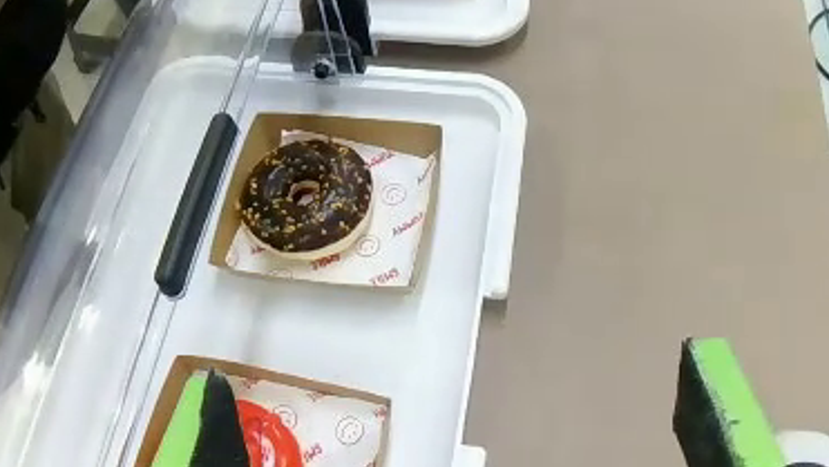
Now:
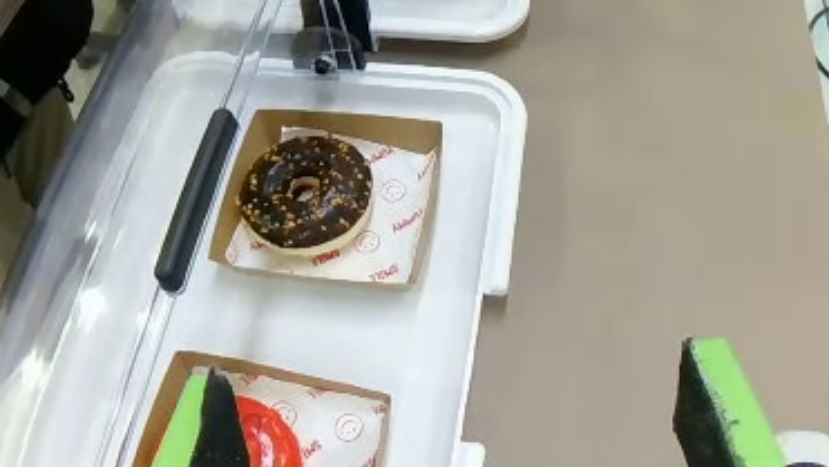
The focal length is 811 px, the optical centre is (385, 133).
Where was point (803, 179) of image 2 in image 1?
[801, 182]
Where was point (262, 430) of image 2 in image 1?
[263, 433]
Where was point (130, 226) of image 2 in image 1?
[130, 231]
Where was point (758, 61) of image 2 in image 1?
[758, 63]
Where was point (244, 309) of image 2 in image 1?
[245, 313]
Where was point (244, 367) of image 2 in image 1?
[245, 371]
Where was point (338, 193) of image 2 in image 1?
[338, 197]
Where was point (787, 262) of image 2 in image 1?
[787, 264]
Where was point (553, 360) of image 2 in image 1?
[553, 363]
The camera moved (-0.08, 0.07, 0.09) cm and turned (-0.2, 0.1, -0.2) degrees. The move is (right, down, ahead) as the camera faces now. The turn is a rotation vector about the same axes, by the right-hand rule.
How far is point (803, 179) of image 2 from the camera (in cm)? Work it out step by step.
In image 1: (801, 182)
Lens distortion: too large to triangulate
Depth by eye: about 55.6 cm
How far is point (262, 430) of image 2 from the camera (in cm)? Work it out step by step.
In image 1: (263, 433)
Lens distortion: too large to triangulate
Depth by eye: about 45.5 cm
